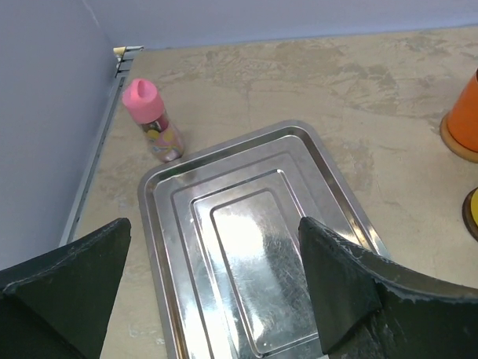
The axial distance from the jaws to the rectangular silver tray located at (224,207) is 15 cm.
To reach the small pink-capped bottle, the hand has to go left.
Right now, the brown coaster located at (461,151) is 38 cm from the gripper tips.
